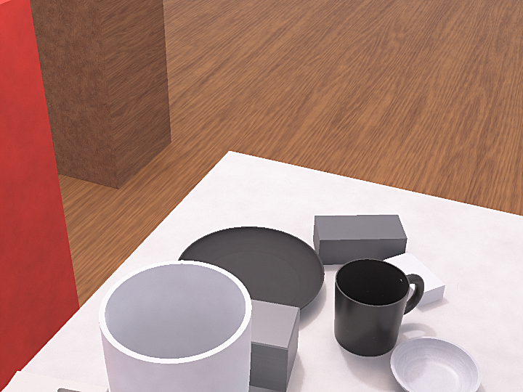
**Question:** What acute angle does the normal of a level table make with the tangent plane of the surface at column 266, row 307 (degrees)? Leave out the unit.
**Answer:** 90

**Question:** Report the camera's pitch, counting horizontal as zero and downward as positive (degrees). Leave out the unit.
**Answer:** 33

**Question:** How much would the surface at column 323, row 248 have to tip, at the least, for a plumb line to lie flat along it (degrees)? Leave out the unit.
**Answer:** 0

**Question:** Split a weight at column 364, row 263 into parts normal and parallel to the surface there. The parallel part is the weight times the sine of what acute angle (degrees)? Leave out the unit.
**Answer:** 87

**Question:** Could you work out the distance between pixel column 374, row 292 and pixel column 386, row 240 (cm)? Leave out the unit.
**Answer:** 9

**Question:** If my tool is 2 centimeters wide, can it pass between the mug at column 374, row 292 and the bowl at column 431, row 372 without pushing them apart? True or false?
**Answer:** false

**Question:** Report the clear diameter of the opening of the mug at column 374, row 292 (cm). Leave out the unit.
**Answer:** 7

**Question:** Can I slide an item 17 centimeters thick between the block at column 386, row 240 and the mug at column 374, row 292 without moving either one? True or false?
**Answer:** false

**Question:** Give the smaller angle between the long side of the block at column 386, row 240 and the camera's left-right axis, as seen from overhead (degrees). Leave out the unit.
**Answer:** 3

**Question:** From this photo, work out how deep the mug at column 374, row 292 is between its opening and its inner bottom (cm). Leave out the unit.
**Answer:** 7

